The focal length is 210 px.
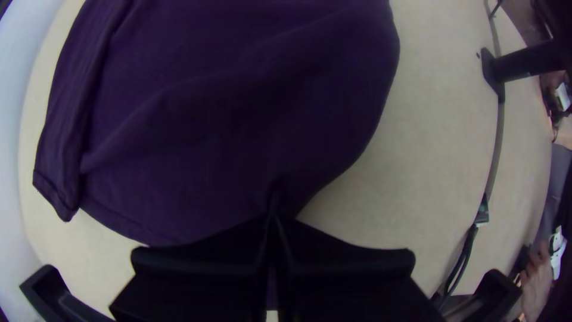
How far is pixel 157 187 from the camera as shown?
13.9cm

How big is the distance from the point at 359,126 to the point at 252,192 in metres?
0.082

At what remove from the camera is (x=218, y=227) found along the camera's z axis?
138 mm

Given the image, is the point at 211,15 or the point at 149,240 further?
the point at 149,240

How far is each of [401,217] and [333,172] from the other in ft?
0.213

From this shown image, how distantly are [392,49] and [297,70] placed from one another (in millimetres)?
77

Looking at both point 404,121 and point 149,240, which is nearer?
point 404,121

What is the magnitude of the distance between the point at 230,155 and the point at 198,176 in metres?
0.028

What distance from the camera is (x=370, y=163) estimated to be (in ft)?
0.409

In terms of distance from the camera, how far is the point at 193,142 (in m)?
0.133

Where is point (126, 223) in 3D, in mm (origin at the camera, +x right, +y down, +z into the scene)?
(-130, 53, 145)

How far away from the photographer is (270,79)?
12.2 centimetres

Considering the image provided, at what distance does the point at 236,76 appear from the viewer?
123mm

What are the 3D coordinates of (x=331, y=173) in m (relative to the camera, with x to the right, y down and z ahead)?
(0.039, 0.006, 0.128)

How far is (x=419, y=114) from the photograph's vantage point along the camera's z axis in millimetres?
118

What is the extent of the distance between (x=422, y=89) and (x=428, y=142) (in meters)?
0.040

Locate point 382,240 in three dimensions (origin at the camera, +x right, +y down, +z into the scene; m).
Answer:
(0.082, 0.056, 0.128)

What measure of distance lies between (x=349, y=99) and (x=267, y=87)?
0.054 metres

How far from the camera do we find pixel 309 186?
13.0 cm

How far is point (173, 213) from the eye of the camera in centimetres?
13.9
